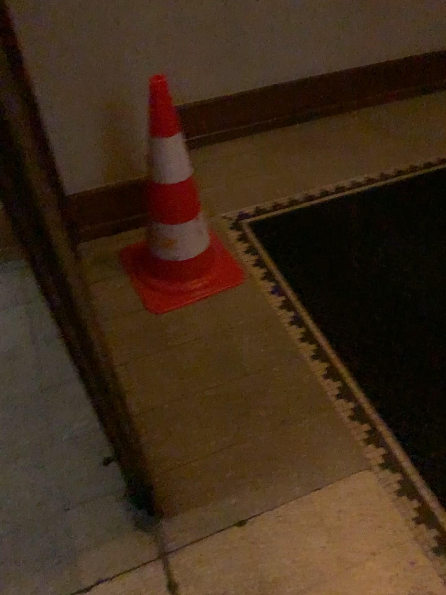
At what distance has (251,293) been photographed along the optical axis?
1.84 metres

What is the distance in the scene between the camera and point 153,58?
6.11 feet

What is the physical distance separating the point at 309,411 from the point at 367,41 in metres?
1.98

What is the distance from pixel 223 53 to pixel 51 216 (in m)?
1.99

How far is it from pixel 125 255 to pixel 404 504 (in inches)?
51.7

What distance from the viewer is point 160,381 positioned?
1588mm

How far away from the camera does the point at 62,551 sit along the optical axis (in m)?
1.25

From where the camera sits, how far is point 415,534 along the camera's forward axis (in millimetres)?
1268

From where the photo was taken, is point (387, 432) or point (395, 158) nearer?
point (387, 432)

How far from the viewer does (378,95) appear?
8.94 feet

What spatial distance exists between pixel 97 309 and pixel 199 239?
17.5 inches

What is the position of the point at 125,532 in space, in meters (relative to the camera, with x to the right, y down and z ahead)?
(-0.25, 0.63, 1.28)

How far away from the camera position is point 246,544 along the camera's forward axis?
1257mm

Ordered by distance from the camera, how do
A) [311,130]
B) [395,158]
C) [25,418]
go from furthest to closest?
1. [311,130]
2. [395,158]
3. [25,418]

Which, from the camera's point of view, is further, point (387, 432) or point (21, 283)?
point (21, 283)

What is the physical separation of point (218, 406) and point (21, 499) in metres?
0.61

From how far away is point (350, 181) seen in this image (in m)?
2.31

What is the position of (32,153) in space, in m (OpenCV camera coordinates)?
(-0.19, -0.14, 0.50)

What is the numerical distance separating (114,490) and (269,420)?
487 mm

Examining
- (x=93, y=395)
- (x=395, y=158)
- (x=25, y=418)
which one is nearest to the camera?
(x=93, y=395)

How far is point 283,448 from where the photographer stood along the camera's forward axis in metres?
1.42

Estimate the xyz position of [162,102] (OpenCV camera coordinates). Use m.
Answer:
(-0.17, -0.56, 1.45)

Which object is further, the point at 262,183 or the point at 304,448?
the point at 262,183
